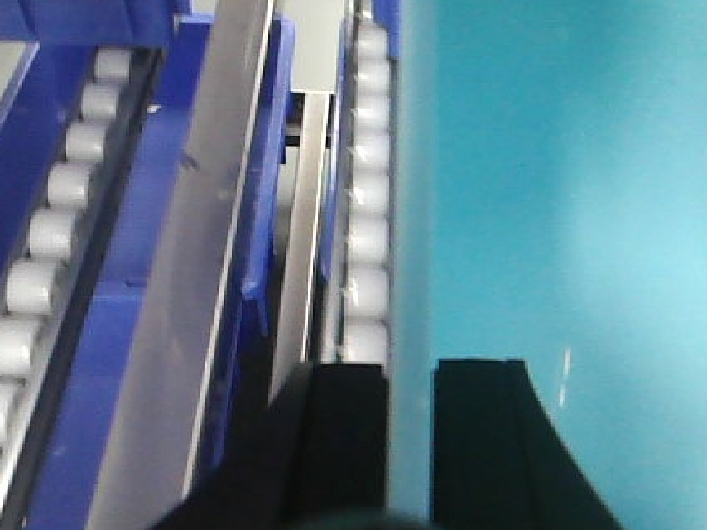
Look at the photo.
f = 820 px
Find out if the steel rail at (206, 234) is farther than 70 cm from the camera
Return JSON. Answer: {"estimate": false}
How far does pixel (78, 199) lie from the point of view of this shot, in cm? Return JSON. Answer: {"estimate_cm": 48.3}
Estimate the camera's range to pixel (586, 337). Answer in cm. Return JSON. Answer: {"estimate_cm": 19.9}
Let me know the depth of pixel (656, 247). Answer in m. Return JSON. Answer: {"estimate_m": 0.195}
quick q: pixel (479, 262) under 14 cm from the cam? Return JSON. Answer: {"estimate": false}
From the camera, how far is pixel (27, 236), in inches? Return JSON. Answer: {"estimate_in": 18.8}
